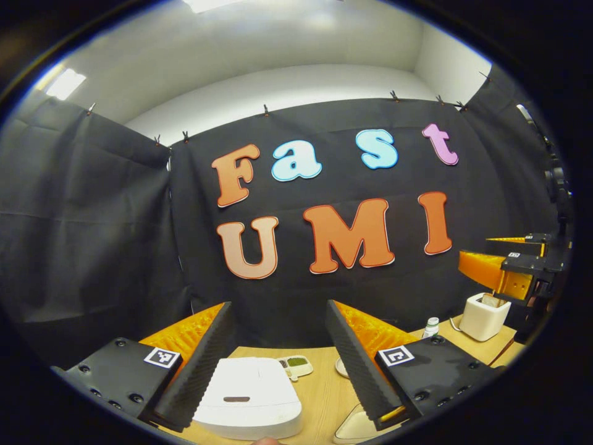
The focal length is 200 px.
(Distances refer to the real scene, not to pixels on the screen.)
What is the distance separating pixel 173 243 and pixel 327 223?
86.6 centimetres

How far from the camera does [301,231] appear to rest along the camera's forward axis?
33.58 inches

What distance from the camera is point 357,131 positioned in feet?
2.844

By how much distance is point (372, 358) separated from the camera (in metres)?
0.067

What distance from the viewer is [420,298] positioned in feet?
2.233

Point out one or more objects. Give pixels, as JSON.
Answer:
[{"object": "dark slot-shaped button", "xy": [236, 398]}, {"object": "white holder", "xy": [483, 317]}, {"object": "small white bottle", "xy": [430, 327]}, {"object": "worktop", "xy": [320, 395]}]

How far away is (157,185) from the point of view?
0.944 m

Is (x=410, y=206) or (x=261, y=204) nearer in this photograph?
(x=410, y=206)

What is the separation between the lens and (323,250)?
813 millimetres

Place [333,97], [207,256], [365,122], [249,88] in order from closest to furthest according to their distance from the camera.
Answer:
[365,122]
[207,256]
[333,97]
[249,88]

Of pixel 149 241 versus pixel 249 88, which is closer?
pixel 149 241

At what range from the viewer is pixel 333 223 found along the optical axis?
2.679 ft

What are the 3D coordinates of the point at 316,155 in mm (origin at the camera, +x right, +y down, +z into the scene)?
(102, -364, 896)

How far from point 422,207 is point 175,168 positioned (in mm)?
1433

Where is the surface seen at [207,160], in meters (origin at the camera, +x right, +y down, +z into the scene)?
(-0.524, -0.431, 1.048)

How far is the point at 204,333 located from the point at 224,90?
6.492 feet

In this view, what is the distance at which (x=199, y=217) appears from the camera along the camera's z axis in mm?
1015

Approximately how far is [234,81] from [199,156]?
3.542 feet
